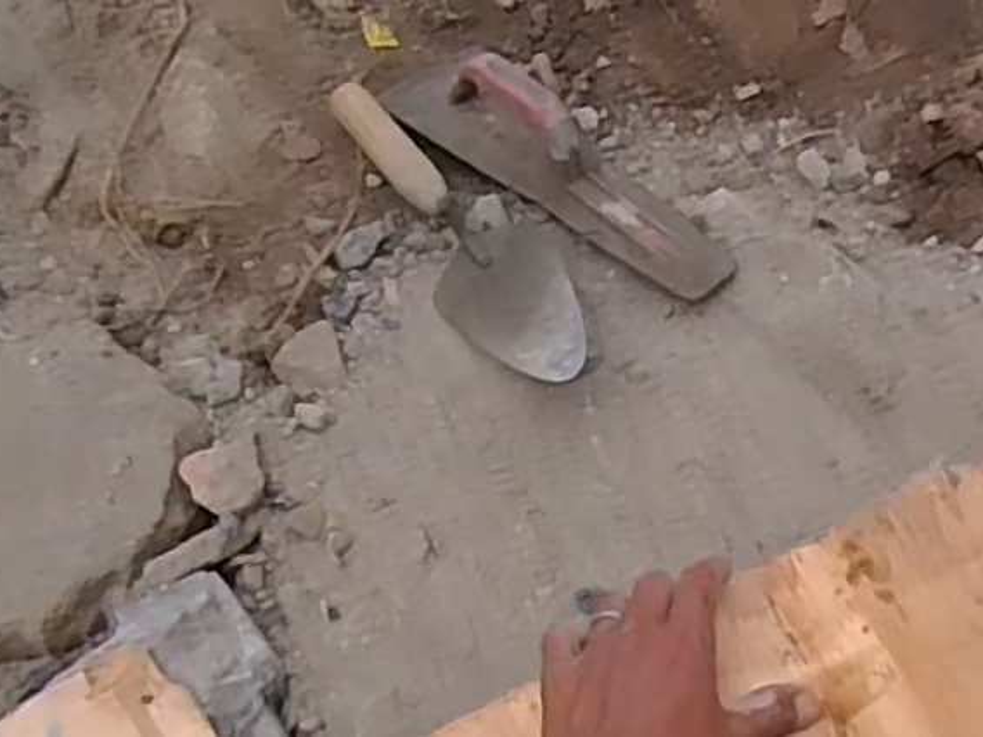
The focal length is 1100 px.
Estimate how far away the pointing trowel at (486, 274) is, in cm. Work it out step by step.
Opposite edges: (332, 111), (580, 305)
Physical size ≈ 22.0 cm
Size in pixels = √((580 - 332)² + (305 - 111)²) = 315 px
Depth = focal length × physical size / size in pixels = 1100 × 22.0 / 315 = 76.8 cm
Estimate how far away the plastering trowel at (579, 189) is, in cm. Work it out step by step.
Opposite edges: (421, 73), (735, 271)
Physical size ≈ 26.7 cm
Size in pixels = √((735 - 421)² + (271 - 73)²) = 371 px
Depth = focal length × physical size / size in pixels = 1100 × 26.7 / 371 = 79.2 cm
